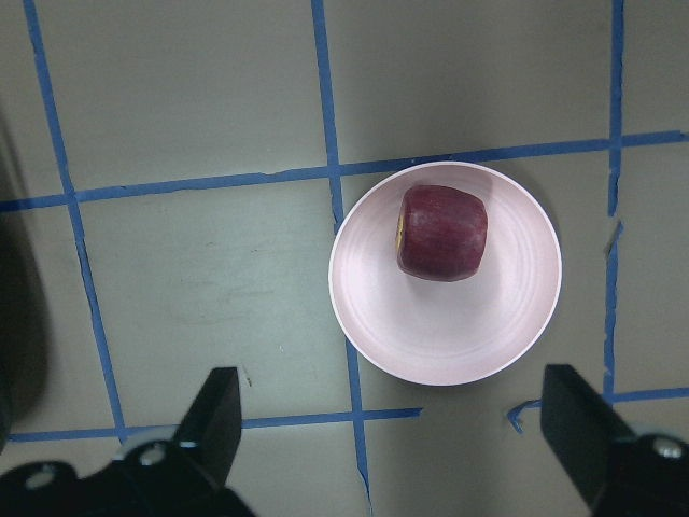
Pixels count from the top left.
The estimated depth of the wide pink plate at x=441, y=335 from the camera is 46.3 cm.
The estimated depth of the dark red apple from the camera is 37.0 cm.
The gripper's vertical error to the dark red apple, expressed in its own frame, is 1.3 cm up.
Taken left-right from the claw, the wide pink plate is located 6.3 cm right.
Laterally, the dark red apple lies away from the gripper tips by 4.9 cm right.
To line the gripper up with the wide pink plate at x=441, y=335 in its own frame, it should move 6.3 cm right and 9.5 cm down.
